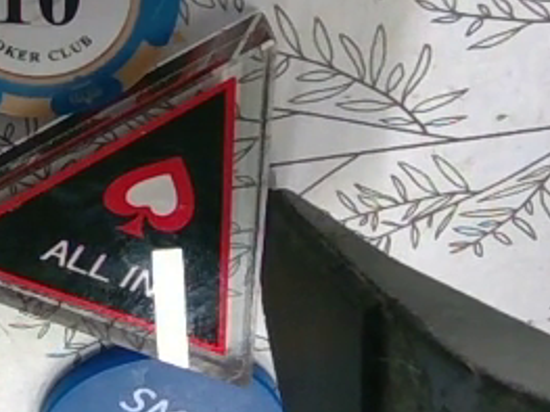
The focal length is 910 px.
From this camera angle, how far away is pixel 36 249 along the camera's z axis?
144mm

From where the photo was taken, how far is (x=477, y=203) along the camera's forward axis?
6.45 inches

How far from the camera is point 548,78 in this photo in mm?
150

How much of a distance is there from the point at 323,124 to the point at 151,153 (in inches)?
1.10

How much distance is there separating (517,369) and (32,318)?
0.334 feet

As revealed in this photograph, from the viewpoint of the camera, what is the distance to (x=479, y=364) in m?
0.084

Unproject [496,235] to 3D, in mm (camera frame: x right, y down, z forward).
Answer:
(37, 4, 169)

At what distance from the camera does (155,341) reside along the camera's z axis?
15.9cm

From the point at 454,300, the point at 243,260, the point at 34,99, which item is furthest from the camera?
the point at 243,260

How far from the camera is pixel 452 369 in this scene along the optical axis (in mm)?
83

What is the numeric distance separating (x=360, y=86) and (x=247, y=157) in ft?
0.067

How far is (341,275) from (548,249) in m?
0.076

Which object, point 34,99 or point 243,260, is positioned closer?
point 34,99

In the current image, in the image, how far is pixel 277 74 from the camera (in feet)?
0.459

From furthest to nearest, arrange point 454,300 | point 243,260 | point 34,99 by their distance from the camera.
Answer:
point 243,260
point 34,99
point 454,300

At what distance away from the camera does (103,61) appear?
130 mm

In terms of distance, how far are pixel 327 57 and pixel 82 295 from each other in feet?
0.182

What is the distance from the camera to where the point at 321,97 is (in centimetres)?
14.4

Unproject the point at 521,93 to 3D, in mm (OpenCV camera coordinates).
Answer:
(37, -18, 151)

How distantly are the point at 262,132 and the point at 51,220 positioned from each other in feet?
0.118

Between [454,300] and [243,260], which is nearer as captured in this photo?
[454,300]

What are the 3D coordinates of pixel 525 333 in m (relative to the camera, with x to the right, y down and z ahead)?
(0.023, 0.012, 0.097)
